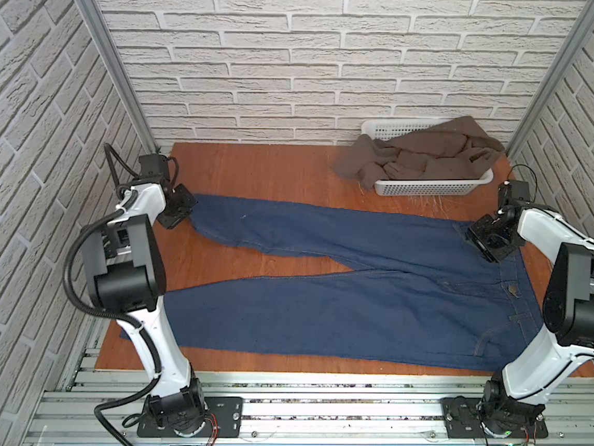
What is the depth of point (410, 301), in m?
0.913
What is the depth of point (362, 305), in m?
0.905
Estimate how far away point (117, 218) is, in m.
0.568
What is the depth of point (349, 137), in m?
1.244
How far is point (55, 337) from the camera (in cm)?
80.5
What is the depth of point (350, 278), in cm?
94.5
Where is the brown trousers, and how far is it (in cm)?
(404, 156), 117.8 cm
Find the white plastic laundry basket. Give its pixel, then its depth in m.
(380, 131), 1.209 m
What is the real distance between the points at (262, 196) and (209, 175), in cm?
18.9
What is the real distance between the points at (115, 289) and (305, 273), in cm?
50.6
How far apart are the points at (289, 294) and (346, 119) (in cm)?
57.2
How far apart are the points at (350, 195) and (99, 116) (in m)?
0.713
